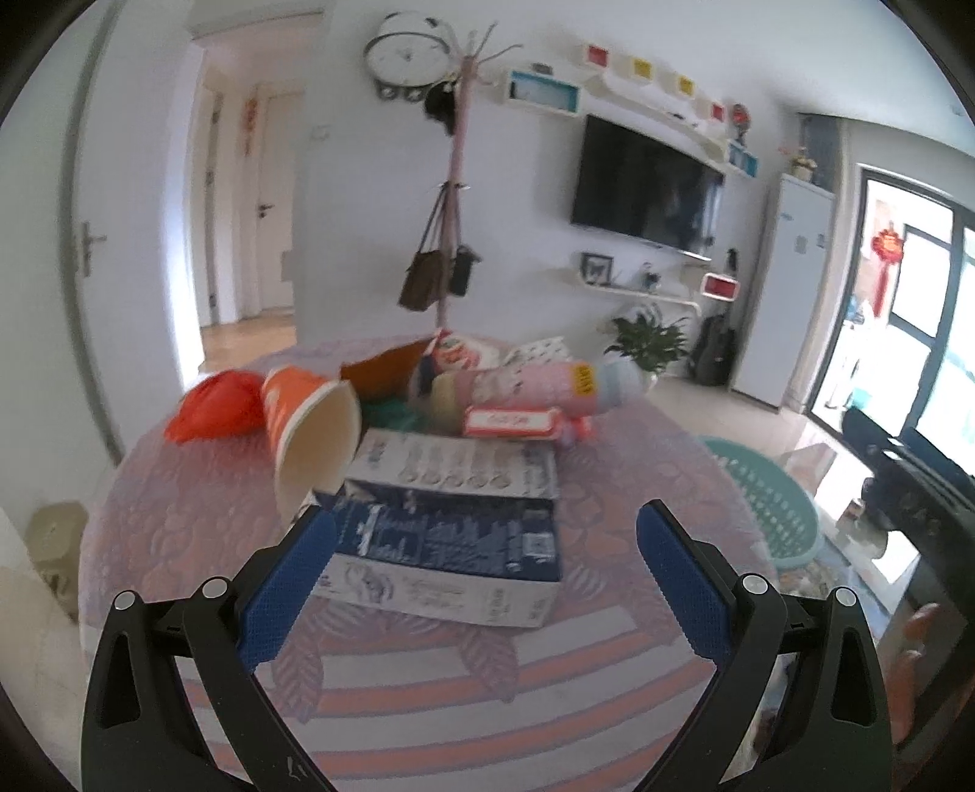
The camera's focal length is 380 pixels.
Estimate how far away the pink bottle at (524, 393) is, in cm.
30.9
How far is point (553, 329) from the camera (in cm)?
201.9
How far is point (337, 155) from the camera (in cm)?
129.5
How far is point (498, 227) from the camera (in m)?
1.666
